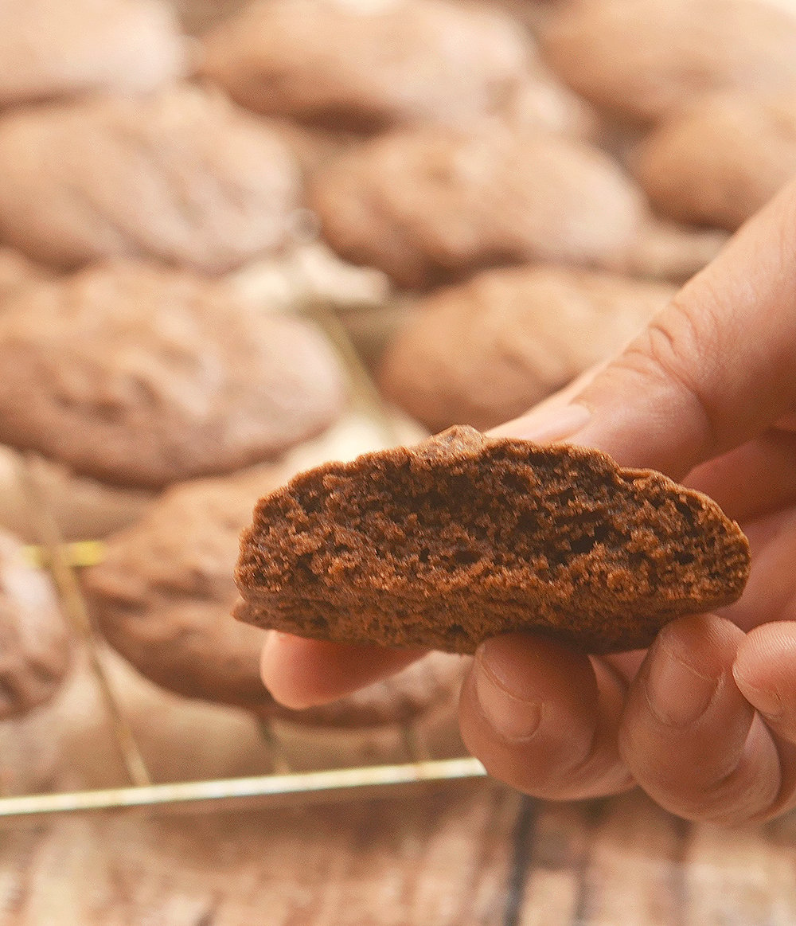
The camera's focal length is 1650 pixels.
- What is the longest measurement of the chocolate cookie at (487,546)?
- about 0.064m
- What's the depth of the chocolate cookie at (487,546) in this frame?
- about 0.211m
